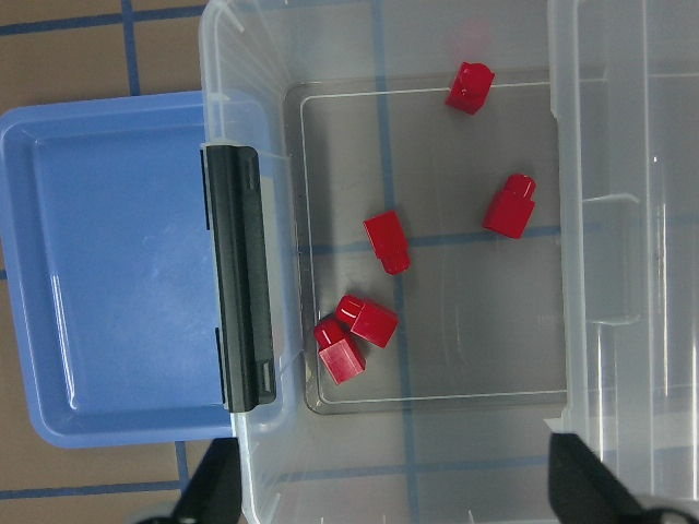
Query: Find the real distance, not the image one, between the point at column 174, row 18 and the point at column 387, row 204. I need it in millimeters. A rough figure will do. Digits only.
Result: 270
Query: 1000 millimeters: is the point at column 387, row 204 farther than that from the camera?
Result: nope
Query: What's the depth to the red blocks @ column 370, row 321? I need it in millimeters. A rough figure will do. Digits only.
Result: 472
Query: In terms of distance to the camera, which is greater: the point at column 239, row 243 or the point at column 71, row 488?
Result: point at column 71, row 488
